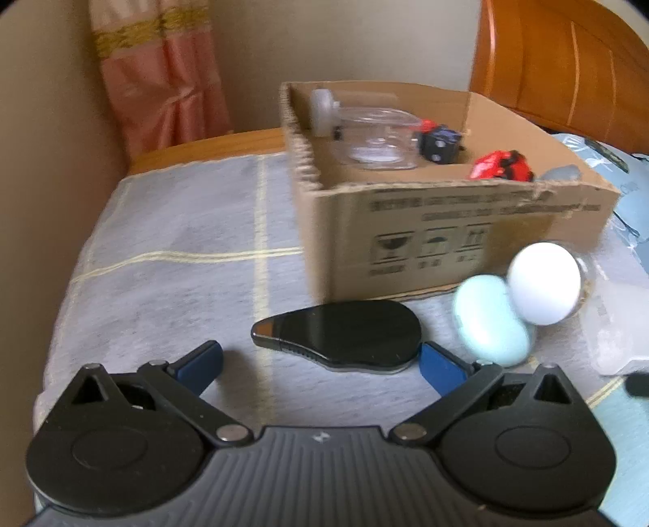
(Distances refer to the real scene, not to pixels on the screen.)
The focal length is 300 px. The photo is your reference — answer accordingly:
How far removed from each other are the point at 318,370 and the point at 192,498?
0.342 ft

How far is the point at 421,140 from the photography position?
0.854ft

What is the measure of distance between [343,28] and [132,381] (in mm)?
902

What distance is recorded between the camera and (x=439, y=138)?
24.9 cm

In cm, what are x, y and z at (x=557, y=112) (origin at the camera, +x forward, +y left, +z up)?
(61.4, -73.0, 50.7)

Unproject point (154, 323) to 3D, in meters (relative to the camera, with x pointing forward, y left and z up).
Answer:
(0.153, 0.096, -0.027)

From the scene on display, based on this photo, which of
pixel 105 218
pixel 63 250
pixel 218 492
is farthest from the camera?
pixel 63 250

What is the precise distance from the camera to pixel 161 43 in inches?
13.87

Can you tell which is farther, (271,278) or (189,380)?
(271,278)

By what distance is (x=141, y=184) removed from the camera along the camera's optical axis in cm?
25.9

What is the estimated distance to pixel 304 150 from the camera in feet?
0.433

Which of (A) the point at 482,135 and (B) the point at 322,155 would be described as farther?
(A) the point at 482,135

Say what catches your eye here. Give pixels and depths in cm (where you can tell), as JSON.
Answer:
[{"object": "cardboard box", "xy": [466, 239], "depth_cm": 14.5}, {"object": "red toy car", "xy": [503, 163], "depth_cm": 17.6}, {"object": "white-lidded glass jar", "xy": [544, 283]}, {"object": "grey checked cover", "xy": [182, 251], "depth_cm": 19.2}, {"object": "pink curtain", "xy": [162, 81], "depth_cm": 41.3}, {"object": "dark toy", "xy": [439, 142], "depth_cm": 24.9}]

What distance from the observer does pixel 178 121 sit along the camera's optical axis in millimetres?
481

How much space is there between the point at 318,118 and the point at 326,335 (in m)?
0.225

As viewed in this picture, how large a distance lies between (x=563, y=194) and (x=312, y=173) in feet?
0.488

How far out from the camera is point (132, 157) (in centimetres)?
52.1

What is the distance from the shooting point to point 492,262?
16.5cm
